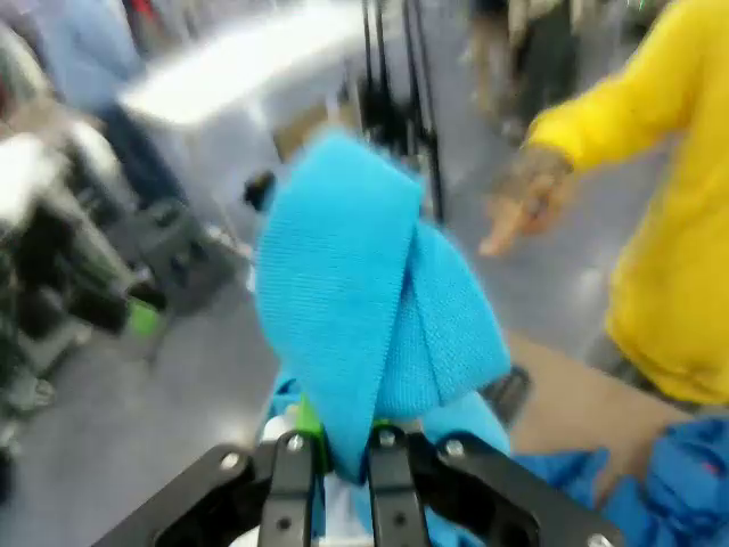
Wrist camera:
Query: Need depth of the surface at (330, 73) from the camera. Tell me briefly.
Result: Around 10.8 feet.
Query: Depth to the surface at (195, 132), please. Tell me briefly.
Result: Depth: 3.9 feet.
Query: So how far away from us is the surface at (638, 27) in this picture? Tell me briefly.
Result: About 9.6 feet.
Query: Give me the depth of the surface at (519, 180). Tell me briefly.
Result: About 1.3 feet.
Query: Which one's nearer, the surface at (275, 70) or the surface at (19, 396)? Tell me briefly.
Result: Looks like the surface at (275, 70).
Query: Quick one: depth of the surface at (144, 398)? Tell me briefly.
Result: The camera is 5.1 feet from the surface at (144, 398).
